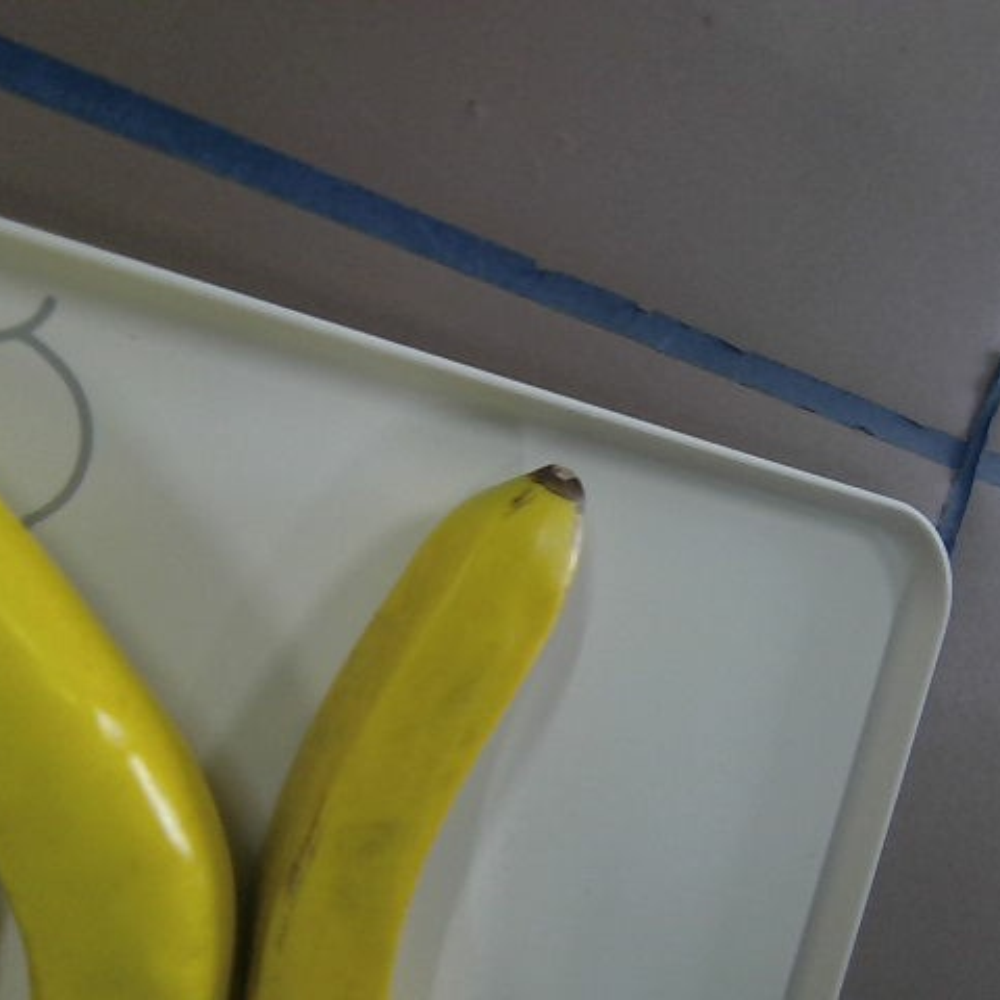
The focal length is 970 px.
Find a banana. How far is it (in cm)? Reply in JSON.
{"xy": [448, 646], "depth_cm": 21.4}
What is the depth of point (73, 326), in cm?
20.3
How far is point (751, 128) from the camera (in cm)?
26.9
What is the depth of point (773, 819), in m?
0.31
